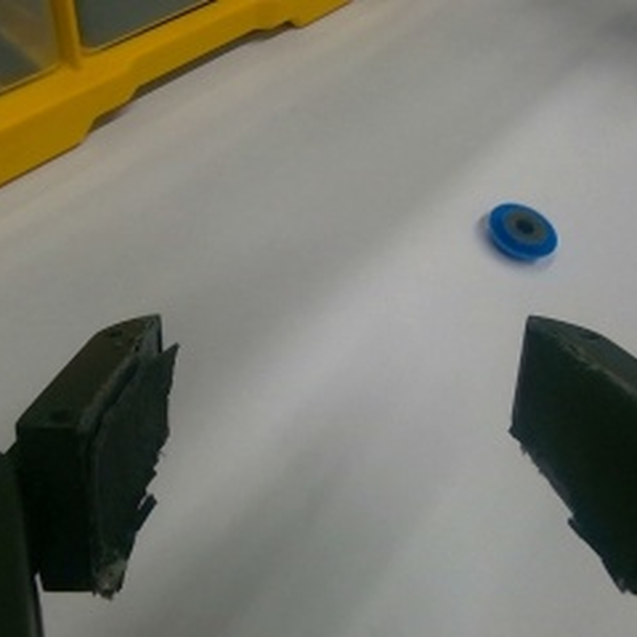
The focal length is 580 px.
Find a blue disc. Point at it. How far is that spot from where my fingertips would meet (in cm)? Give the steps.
Where the fingertips would meet: at (344, 351), depth ≈ 11.2 cm
Blue disc: at (524, 234), depth ≈ 23.5 cm
Forward = object depth − fingertip depth = 23.5 − 11.2 = 12.3 cm
Right of the fingertips ≈ 8.6 cm
Down from the fingertips ≈ -4.0 cm
Distance = √(forward² + right² + down²) = √(12.3² + 8.6² + (-4.0)²) = 15.5 cm
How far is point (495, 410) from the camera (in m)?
0.197
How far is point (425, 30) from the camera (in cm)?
32.7
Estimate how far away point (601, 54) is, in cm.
34.2
